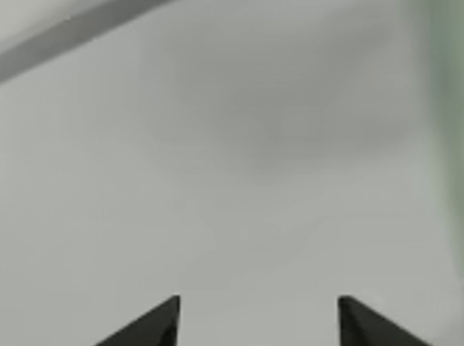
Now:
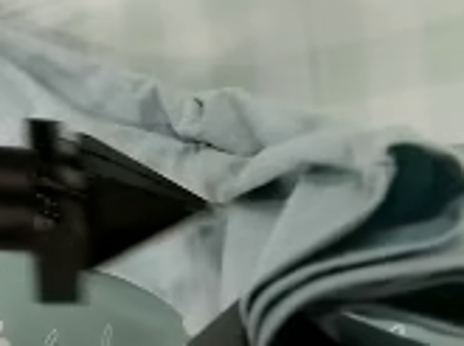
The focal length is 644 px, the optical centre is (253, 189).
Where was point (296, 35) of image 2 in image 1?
out of view
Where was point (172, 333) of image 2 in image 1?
out of view
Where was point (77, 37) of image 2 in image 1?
out of view
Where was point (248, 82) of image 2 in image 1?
out of view
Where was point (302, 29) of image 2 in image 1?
out of view
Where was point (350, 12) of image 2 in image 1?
out of view
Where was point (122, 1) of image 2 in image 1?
out of view
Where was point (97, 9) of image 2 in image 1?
out of view
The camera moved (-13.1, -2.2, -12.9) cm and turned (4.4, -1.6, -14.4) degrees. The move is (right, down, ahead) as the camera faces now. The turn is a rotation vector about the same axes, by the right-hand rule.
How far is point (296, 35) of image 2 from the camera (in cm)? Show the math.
Same point in image 1: out of view, so can't triangulate
Estimated depth: about 45.8 cm
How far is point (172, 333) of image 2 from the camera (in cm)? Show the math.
Same point in image 1: out of view, so can't triangulate
Estimated depth: about 51.3 cm
